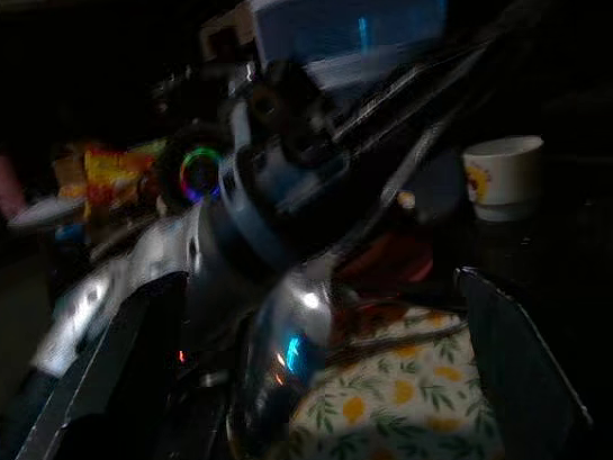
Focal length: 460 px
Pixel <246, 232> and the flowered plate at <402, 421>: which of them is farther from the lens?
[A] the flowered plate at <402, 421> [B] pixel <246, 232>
[A]
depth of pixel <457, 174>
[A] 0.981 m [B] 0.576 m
[B]
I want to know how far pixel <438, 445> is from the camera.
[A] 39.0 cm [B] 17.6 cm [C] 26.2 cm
[C]
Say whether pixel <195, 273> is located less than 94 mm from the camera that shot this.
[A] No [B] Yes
[A]
